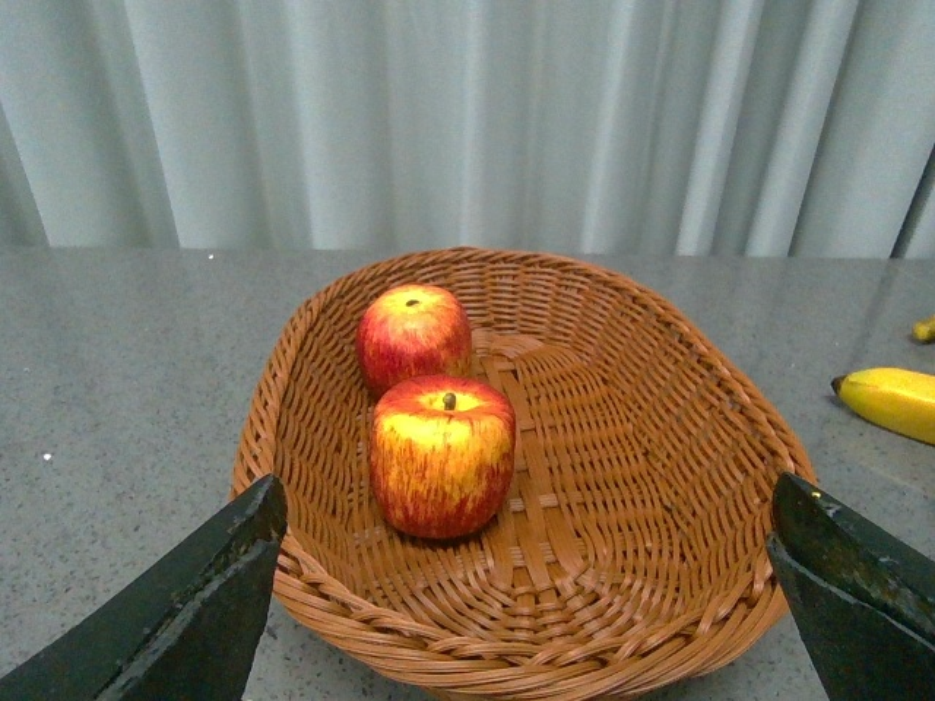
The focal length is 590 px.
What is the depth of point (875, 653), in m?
0.076
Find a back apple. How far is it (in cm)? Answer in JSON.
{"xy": [414, 333], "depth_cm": 33.1}
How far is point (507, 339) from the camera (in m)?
0.444
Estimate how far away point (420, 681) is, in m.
0.160
